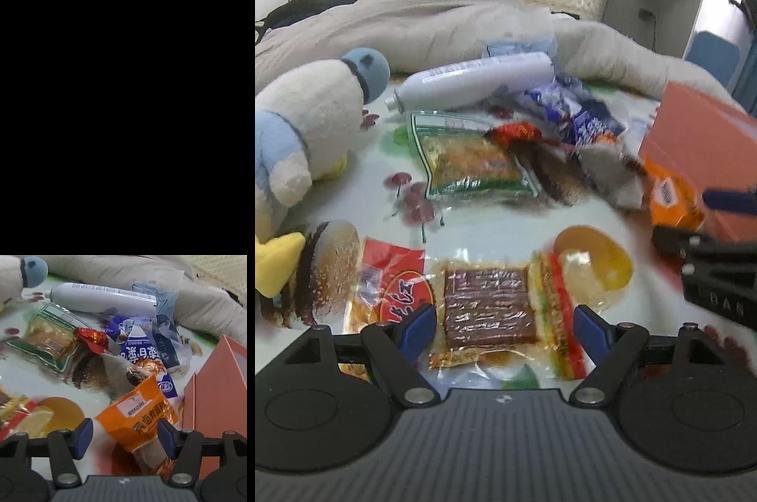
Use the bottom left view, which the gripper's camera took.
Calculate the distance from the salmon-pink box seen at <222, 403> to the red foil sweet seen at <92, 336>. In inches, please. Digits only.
8.4
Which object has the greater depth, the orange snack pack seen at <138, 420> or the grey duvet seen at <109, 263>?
grey duvet
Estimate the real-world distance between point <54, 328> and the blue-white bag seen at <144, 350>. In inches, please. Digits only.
5.9
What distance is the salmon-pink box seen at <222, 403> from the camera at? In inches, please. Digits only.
7.3
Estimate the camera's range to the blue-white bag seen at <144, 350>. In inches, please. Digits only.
12.0
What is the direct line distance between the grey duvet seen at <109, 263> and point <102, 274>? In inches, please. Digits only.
1.7
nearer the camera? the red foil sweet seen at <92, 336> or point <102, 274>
red foil sweet seen at <92, 336>
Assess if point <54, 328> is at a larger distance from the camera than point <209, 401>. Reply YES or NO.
YES
